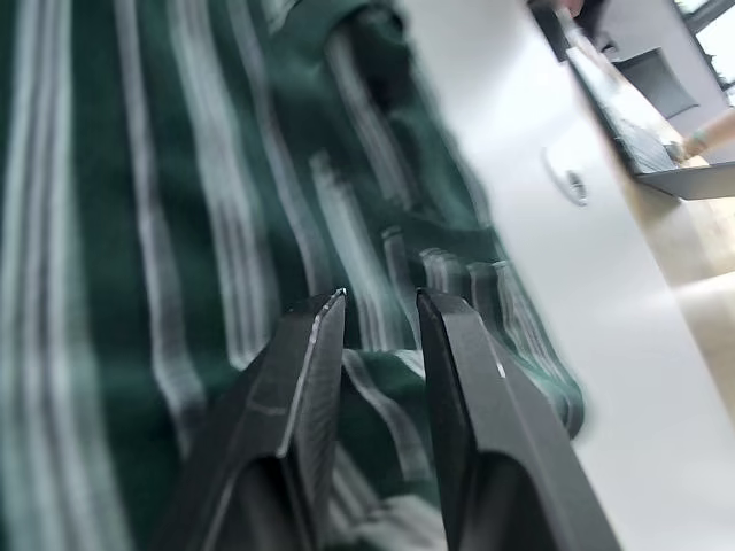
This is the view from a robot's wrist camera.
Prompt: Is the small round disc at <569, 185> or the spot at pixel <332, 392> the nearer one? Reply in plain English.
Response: Out of the small round disc at <569, 185> and the spot at pixel <332, 392>, closest to the camera is the spot at pixel <332, 392>.

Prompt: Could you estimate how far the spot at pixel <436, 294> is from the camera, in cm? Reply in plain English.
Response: The spot at pixel <436, 294> has a depth from the camera of 8.5cm.

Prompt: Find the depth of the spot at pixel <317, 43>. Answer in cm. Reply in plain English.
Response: Relative to the camera, the spot at pixel <317, 43> sits at a depth of 16.9cm.

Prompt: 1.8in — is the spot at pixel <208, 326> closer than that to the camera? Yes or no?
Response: No.

